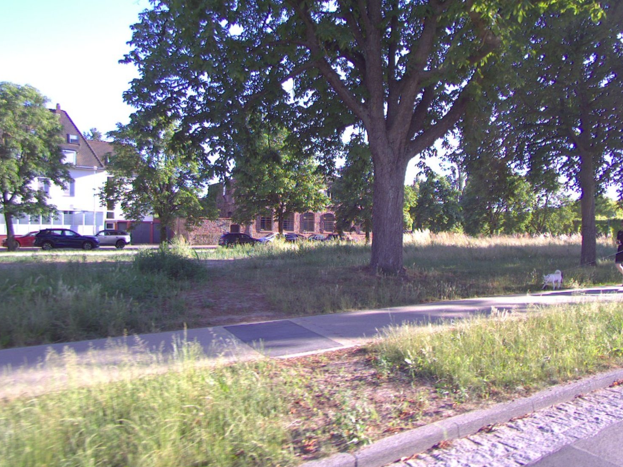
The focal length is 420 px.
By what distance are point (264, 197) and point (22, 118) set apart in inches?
799

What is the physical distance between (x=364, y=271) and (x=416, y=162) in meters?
5.18

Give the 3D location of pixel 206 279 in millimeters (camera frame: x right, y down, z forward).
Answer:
(-2320, 967, 9141)

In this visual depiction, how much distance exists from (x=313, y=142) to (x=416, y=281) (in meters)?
5.13

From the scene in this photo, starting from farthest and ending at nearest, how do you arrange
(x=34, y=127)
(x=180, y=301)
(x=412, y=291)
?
(x=34, y=127) → (x=412, y=291) → (x=180, y=301)

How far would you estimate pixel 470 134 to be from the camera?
35.0ft

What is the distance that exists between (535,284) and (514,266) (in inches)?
100

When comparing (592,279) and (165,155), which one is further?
(165,155)

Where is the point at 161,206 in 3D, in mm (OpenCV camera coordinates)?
(-10938, -1919, 30076)

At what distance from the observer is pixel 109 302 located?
6207 millimetres

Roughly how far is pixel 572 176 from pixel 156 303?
18.7 m

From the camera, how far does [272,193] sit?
37.2 m

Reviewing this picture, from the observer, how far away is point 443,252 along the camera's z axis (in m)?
18.2

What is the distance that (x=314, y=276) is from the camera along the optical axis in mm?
9542

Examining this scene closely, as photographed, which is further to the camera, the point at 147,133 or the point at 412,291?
the point at 147,133

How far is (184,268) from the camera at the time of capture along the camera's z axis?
31.8 ft

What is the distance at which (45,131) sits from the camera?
93.8 feet

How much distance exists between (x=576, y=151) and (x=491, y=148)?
3613 mm

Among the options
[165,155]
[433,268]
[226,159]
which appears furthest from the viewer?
[165,155]

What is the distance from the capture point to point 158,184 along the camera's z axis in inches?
1263

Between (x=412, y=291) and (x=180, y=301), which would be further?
(x=412, y=291)

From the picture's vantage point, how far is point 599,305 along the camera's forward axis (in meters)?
7.74

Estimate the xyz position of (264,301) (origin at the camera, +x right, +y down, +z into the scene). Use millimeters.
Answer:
(-838, 1157, 7435)
